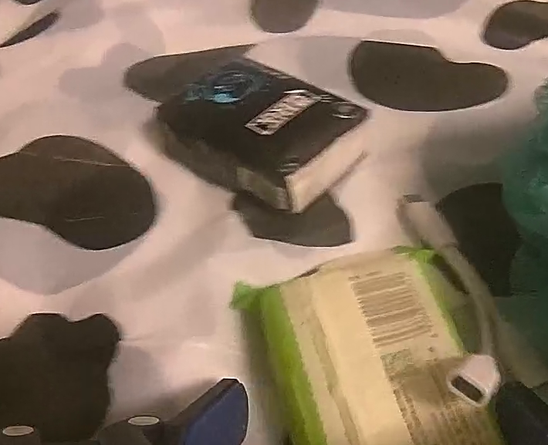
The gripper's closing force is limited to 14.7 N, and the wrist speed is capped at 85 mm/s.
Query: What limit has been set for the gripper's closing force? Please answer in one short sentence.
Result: The gripper's closing force is limited to 14.7 N.
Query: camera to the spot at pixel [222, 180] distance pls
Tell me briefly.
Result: Close to 22.0 cm.
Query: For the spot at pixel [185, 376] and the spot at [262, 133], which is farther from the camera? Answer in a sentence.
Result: The spot at [262, 133] lies farther out.
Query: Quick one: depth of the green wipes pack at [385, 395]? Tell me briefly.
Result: Looks like 13.9 cm.
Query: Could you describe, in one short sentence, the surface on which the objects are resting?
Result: The objects are resting on a pale surface with large dark patches.
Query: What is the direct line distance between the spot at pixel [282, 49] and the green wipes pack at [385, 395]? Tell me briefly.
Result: approx 19.5 cm
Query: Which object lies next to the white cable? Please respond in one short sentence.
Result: The packet with a barcode lies next to the white cable.
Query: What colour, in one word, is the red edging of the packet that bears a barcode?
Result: Green
